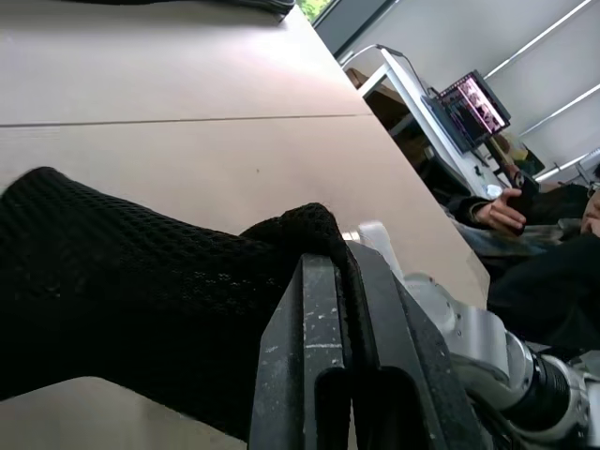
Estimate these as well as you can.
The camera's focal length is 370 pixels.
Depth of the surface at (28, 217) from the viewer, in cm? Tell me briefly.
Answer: From the lens, the surface at (28, 217) is about 12.5 centimeters away.
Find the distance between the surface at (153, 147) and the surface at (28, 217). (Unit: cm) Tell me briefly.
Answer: distance from the surface at (153, 147) to the surface at (28, 217) is roughly 15.3 centimeters
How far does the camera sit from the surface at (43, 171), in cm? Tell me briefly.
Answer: The depth of the surface at (43, 171) is 14.9 centimeters.
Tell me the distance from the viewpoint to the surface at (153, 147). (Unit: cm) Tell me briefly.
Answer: The camera is separated from the surface at (153, 147) by 26.8 centimeters.
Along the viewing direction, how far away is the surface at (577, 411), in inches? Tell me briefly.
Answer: The surface at (577, 411) is at a depth of 11.3 inches.
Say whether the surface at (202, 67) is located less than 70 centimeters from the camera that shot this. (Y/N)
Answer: Y
